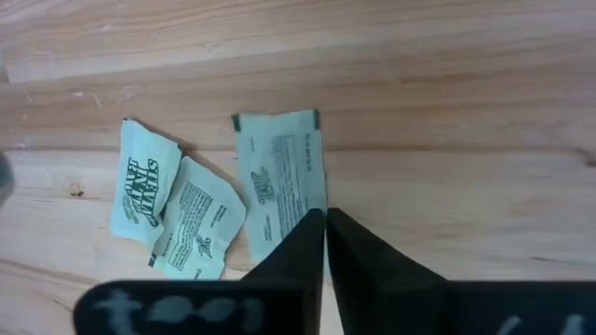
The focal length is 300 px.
### In the left-right direction, how far is the pale green packet @ (150,153) from the fingers? I need it in millimeters. Answer in JSON. Count right as positive.
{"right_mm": -73}

### What is the depth gap between the gripper fingertips and the pale green packet @ (150,153), along the approach direction only? I need it in millimeters. Answer in JSON.
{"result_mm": 24}

### In the wrist cam view, is the pale green packet @ (150,153) up or down from where the gripper points, and by how much? I need it in millimeters. Answer in JSON. Count down as positive.
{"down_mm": -20}

